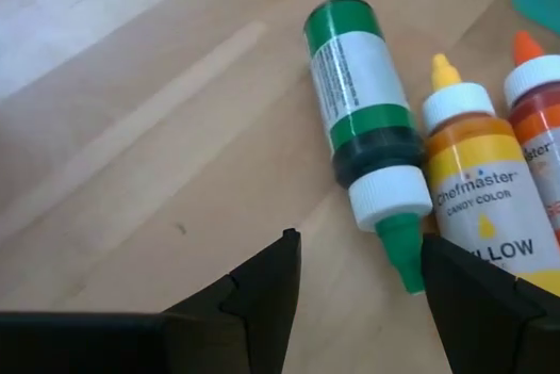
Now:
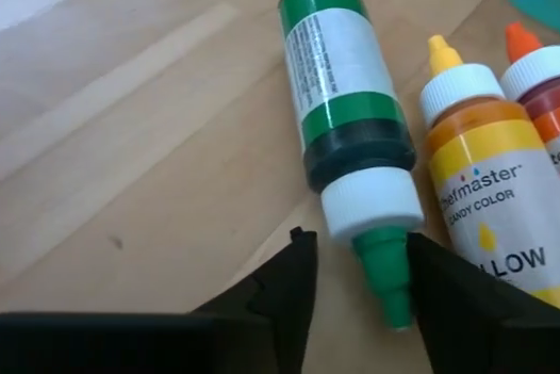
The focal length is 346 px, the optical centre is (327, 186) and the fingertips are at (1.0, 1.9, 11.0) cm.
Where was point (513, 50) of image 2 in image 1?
[517, 55]
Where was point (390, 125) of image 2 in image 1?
[403, 131]
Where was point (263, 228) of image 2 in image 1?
[299, 215]
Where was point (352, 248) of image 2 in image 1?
[375, 231]
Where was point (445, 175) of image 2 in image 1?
[444, 175]
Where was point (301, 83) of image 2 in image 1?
[328, 97]
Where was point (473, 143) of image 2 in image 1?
[462, 153]
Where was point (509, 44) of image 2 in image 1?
[514, 49]
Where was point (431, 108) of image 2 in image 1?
[434, 117]
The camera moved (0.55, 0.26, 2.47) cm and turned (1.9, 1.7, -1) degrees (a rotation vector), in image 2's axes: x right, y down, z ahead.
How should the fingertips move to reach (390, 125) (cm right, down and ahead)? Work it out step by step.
Same point in image 1: (403, 131)
Lens distortion: small
With the camera's turn undone = (403, 131) rotated by (-1.9, -1.7, 1) degrees = (393, 144)
Parallax in y = 144 - 125 = 19 px
Pixels from centre = 144 - 186 = -42 px
Depth = (focal length × move down - pixels from centre × move ahead) / parallax = (346 × 0.26 - (-42) × 2.47) / 19 = (89.96 - (-103.74)) / 19 = 193.7 / 19 = 10.2 cm
Right of the camera = (x - centre x) × depth / focal length = (390 - 327) × 10.2 / 346 = 1.9 cm
Down from the camera = (y - centre y) × depth / focal length = (125 - 186) × 10.2 / 346 = -1.8 cm
From the fingertips = (right, down, depth) - fingertips = (1.9, -1.8, 10.2) - (1.0, 1.9, 11.0) = (0.9, -3.7, -0.8) cm
Would the fingertips close on that exact spot? no
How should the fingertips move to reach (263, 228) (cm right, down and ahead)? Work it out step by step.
Same point in image 1: (299, 215)
Lens distortion: small
With the camera's turn undone = (299, 215) rotated by (-1.9, -1.7, 1) degrees = (288, 226)
Parallax in x = 288 - 263 = 25 px
Pixels from centre = 288 - 327 = -39 px
Depth = (focal length × move right - pixels from centre × move ahead) / parallax = (346 × 0.55 - (-39) × 2.47) / 25 = (190.3 - (-96.33)) / 25 = 286.63 / 25 = 11.5 cm
Right of the camera = (x - centre x) × depth / focal length = (263 - 327) × 11.5 / 346 = -2.1 cm
Down from the camera = (y - centre y) × depth / focal length = (228 - 186) × 11.5 / 346 = 1.4 cm
From the fingertips = (right, down, depth) - fingertips = (-2.1, 1.4, 11.5) - (1.0, 1.9, 11.0) = (-3.1, -0.5, 0.5) cm
Would the fingertips close on that exact spot? maybe
